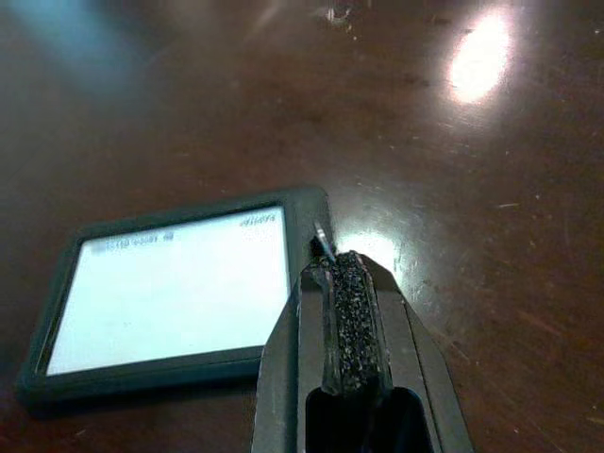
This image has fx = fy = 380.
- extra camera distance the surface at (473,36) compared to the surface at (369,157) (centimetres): 2.8
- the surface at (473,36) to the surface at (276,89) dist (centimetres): 9.6
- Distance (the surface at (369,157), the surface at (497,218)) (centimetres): 5.1
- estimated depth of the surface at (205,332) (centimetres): 10.9
